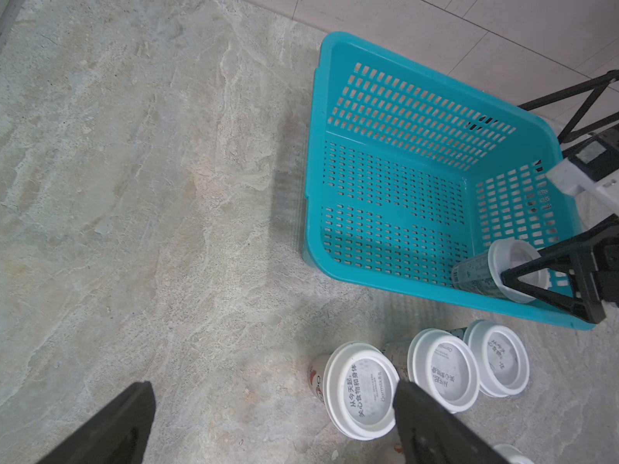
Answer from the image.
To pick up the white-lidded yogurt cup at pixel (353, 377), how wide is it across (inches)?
2.7
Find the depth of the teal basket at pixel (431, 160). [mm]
403
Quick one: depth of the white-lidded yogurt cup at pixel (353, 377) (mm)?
226
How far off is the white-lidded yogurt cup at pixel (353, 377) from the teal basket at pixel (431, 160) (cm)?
33.8
